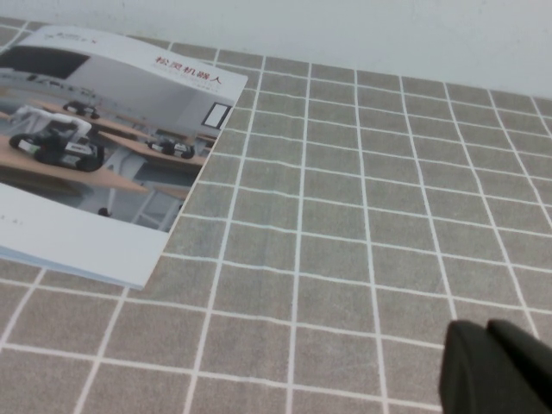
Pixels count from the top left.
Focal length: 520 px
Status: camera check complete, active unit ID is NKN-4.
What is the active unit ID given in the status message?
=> NKN-4
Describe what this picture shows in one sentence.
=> A printed brochure or magazine lies at the left of a grey surface marked with a pale grid, and a dark object pokes in at the lower right corner.
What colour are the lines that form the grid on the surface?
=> White
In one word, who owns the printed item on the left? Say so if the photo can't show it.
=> Unknown
Say how far the spot at (171, 30) is from the book at pixel (103, 155). A rough figure will do.
=> Roughly 230 mm in a straight line.
Compute the depth of the book at pixel (103, 155) in camera coordinates. A rough figure will do.
=> 375 mm from the camera.
